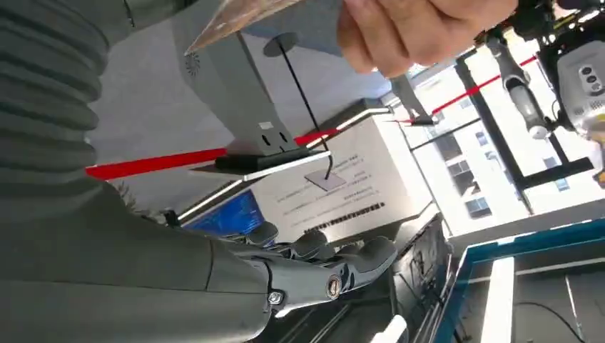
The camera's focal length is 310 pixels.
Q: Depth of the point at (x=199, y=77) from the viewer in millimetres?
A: about 1204mm
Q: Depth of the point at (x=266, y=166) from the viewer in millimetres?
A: about 1028mm
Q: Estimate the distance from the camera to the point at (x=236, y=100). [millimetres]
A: about 1131mm
